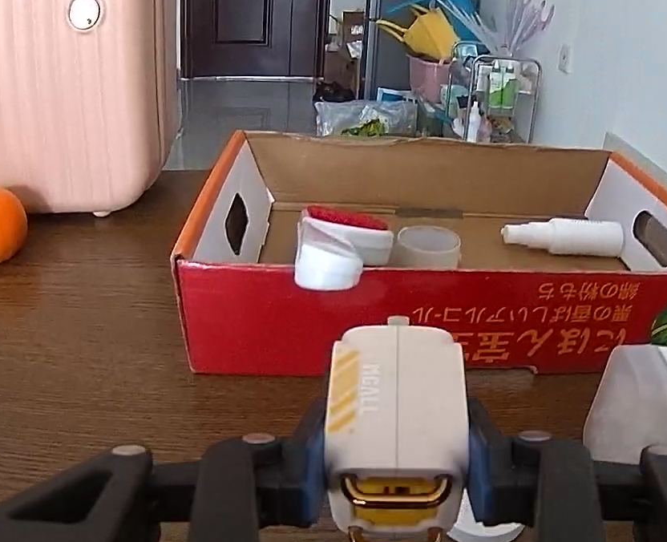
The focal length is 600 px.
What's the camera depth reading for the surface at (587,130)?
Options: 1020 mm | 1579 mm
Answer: 1579 mm
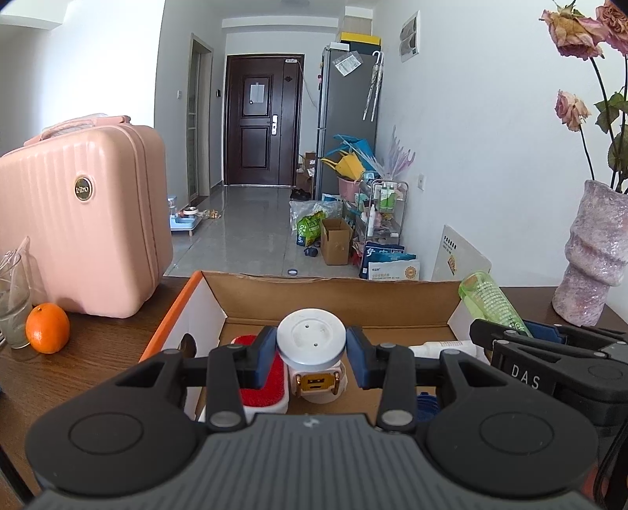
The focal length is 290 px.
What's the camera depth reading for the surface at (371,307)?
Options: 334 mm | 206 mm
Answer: 334 mm
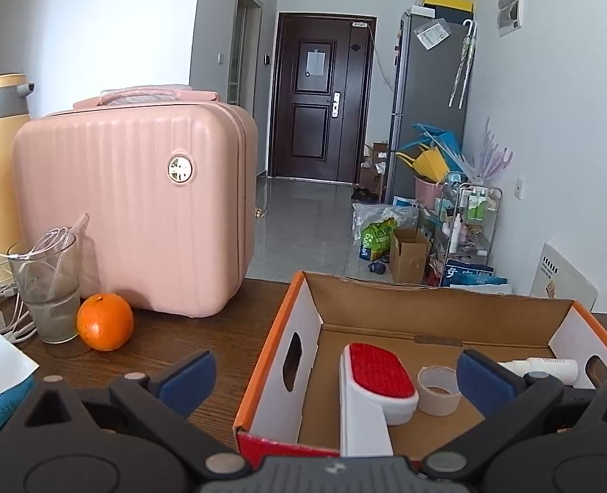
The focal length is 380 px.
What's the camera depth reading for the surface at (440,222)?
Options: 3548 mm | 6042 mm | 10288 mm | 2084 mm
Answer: 2084 mm
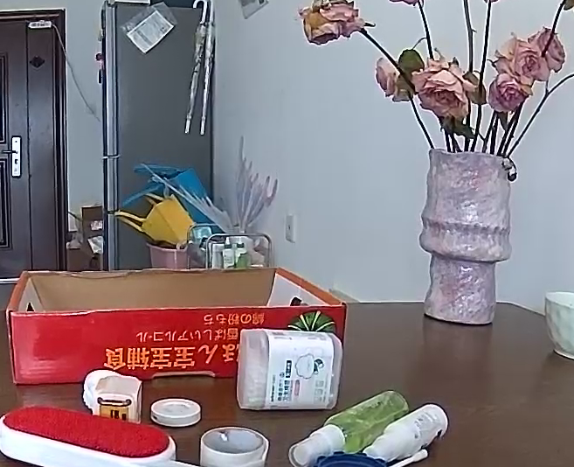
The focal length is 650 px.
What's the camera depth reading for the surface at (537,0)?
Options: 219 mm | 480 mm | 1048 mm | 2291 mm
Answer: 1048 mm
